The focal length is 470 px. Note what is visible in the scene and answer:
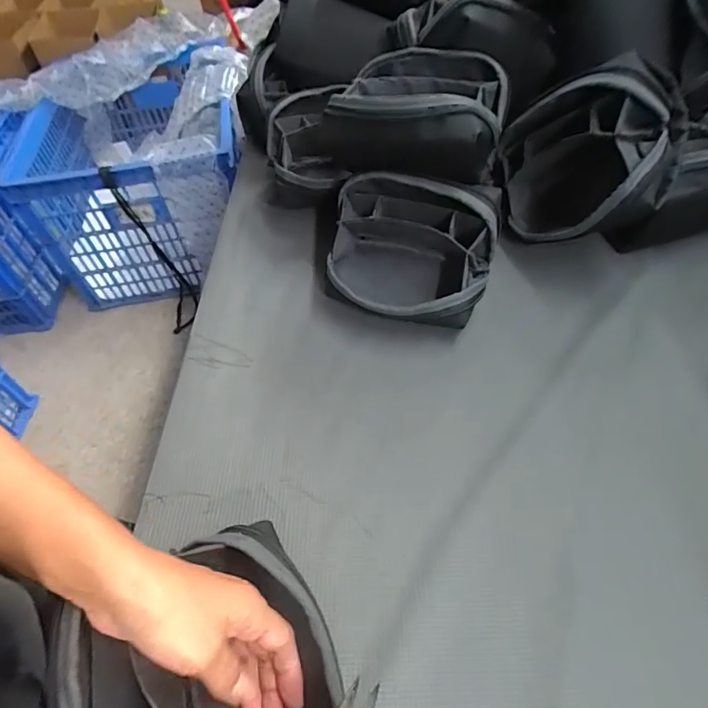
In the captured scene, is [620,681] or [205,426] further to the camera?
[205,426]

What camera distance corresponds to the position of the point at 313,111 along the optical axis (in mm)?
612

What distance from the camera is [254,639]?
0.908ft

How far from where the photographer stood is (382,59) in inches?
20.09

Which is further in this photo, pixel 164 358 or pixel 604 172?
pixel 164 358

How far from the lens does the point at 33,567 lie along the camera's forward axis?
0.24 meters

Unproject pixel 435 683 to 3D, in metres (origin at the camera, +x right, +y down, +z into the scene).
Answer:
(0.054, 0.219, 0.313)

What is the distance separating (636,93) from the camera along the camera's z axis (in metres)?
0.41

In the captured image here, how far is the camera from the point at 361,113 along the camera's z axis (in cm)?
43.0

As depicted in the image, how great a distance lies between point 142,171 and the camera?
144.7 cm

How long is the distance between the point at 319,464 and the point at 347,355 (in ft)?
0.39

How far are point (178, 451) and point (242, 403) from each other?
0.234 ft

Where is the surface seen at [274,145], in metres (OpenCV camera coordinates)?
(-0.103, -0.271, 0.612)

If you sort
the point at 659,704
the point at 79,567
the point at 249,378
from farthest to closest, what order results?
the point at 249,378 → the point at 659,704 → the point at 79,567

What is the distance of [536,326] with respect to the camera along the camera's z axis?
19.25 inches

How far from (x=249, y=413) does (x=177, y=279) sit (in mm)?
1491

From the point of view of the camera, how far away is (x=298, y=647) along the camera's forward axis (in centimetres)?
28.9

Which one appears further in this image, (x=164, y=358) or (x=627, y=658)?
(x=164, y=358)

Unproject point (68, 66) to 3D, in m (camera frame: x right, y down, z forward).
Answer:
(-1.197, -1.203, 1.974)

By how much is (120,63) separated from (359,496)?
2577 mm

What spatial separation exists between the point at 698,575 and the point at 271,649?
0.31 metres

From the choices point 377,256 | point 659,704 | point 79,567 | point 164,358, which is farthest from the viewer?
point 164,358

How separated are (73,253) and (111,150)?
41.02 inches
